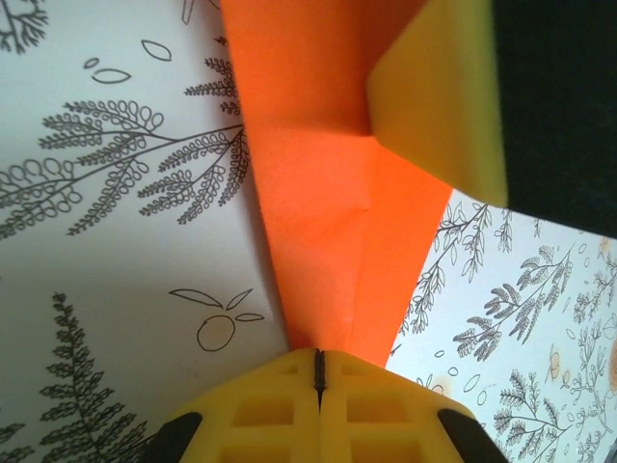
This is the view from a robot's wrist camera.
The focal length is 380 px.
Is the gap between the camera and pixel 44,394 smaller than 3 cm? No.
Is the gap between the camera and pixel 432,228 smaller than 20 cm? Yes.
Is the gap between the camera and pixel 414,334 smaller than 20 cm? Yes.
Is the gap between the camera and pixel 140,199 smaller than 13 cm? Yes.
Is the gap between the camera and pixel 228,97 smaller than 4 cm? No.
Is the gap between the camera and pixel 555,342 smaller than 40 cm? Yes.
